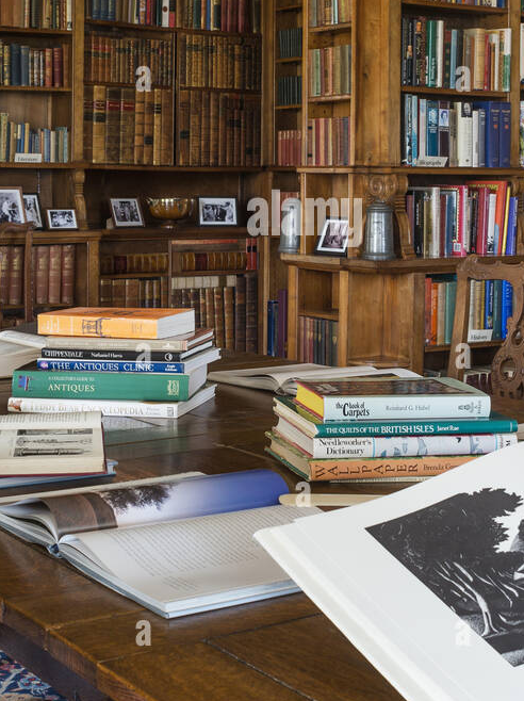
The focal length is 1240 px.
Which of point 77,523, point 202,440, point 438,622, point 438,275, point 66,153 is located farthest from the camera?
point 66,153

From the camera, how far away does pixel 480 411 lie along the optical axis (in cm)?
154

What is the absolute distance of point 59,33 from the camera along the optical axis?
6.03 metres

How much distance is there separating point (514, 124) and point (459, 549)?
14.2 ft

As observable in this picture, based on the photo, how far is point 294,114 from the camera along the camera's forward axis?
6.84 meters

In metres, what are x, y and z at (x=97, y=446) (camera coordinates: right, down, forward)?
(-0.21, 0.12, 1.59)

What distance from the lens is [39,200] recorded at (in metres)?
6.28

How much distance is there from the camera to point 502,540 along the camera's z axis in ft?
3.41

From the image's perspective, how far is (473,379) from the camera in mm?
4969

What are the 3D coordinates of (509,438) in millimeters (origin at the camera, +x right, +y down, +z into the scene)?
(309, 109, 1551)

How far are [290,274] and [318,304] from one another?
0.59 feet

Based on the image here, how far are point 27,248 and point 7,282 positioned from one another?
29 centimetres

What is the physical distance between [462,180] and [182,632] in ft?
14.5

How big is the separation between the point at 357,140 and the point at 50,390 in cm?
309

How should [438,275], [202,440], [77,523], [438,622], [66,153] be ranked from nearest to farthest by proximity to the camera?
[438,622] → [77,523] → [202,440] → [438,275] → [66,153]

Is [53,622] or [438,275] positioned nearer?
[53,622]

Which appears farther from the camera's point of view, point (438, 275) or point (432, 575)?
point (438, 275)

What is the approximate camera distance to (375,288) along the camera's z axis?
4.92 meters

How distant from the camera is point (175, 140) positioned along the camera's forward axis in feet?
21.6

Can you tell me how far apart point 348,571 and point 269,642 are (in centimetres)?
9

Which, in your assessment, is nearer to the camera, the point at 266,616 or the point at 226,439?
the point at 266,616

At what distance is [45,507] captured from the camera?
4.33ft

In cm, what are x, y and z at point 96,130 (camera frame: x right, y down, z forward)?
(-84, -112, 628)
